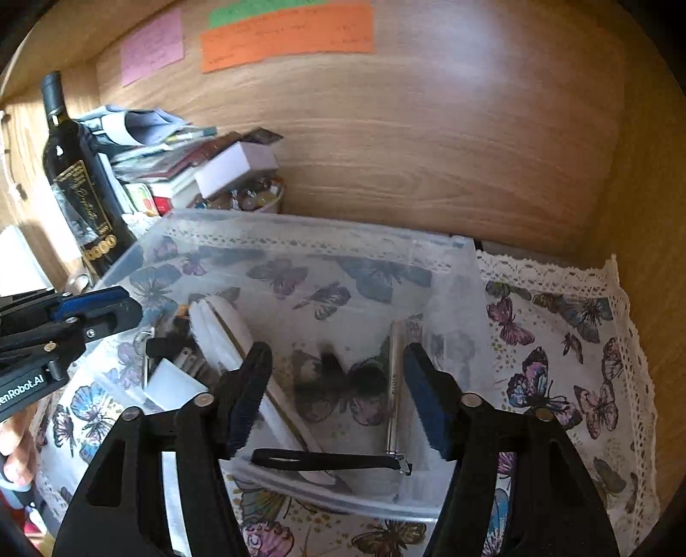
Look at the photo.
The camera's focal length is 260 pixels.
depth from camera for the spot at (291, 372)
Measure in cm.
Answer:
17.6 centimetres.
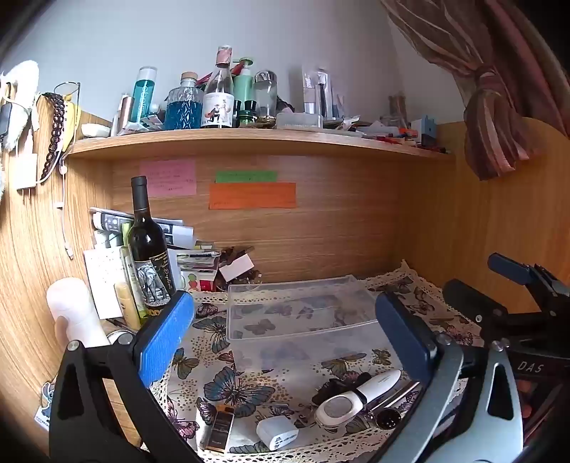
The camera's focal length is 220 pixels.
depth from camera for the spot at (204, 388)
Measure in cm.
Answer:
23.0 centimetres.
